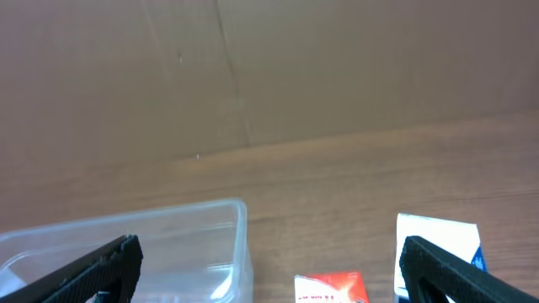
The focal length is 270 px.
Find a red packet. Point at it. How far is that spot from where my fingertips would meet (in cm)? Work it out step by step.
Where the fingertips would meet: pixel (266, 250), depth ≈ 9.5 cm
Red packet: pixel (335, 287), depth ≈ 27.1 cm
Forward = object depth - fingertip depth = 27.1 - 9.5 = 17.6 cm
Right of the fingertips ≈ 6.9 cm
Down from the fingertips ≈ 10.2 cm
Distance = √(forward² + right² + down²) = √(17.6² + 6.9² + 10.2²) = 21.5 cm
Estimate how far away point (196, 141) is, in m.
0.656
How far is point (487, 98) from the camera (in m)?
0.569
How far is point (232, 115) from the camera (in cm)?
61.9
